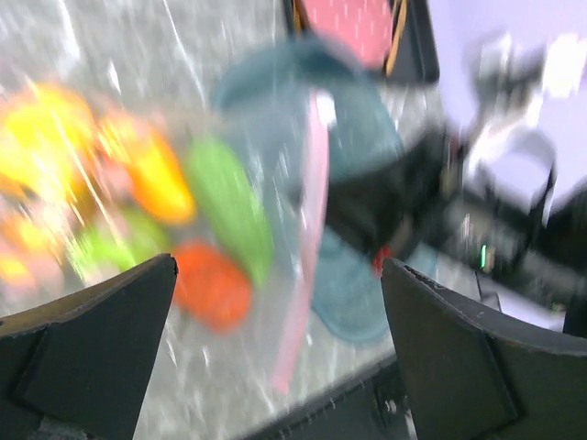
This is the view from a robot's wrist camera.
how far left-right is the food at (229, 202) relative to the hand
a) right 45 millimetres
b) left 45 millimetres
b

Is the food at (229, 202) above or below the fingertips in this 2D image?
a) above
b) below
a

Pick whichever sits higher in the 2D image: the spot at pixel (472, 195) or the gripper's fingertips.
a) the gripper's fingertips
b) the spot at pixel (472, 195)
b

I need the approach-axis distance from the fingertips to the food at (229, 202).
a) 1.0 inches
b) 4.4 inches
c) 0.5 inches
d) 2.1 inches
b

